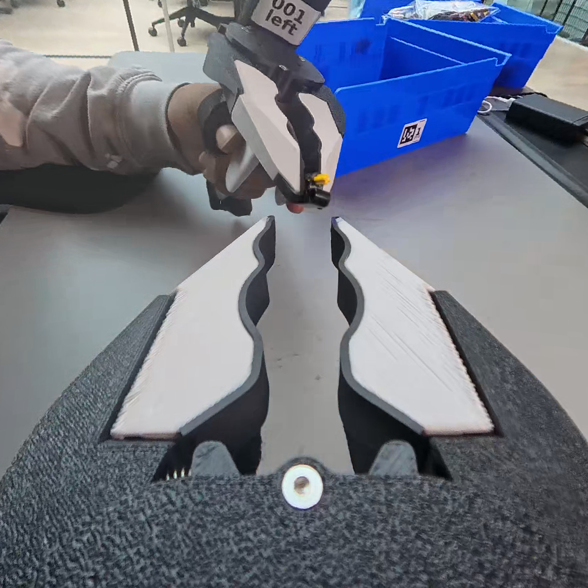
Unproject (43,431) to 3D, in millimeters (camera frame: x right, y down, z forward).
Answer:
(-44, 23, 67)

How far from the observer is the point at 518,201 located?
1.218 feet

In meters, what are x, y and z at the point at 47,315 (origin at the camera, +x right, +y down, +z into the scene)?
(-0.169, 0.012, 0.254)

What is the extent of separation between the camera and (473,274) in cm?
29.8

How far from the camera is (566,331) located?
263mm

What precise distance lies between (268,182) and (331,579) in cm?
23.9

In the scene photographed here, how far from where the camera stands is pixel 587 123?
0.46 metres

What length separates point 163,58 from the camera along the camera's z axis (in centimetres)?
61.6

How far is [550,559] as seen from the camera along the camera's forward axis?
48 mm

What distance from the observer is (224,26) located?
209mm

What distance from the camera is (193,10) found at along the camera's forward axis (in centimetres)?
278.5

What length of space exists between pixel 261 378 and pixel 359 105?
12.38 inches

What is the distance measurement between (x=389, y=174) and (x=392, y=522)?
396 millimetres

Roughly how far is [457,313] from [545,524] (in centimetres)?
4.5

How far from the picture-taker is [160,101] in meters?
0.28

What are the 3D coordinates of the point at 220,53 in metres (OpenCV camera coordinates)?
(-0.042, -0.138, 0.191)

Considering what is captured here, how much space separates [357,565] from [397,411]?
26 mm

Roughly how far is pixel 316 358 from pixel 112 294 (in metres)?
0.16
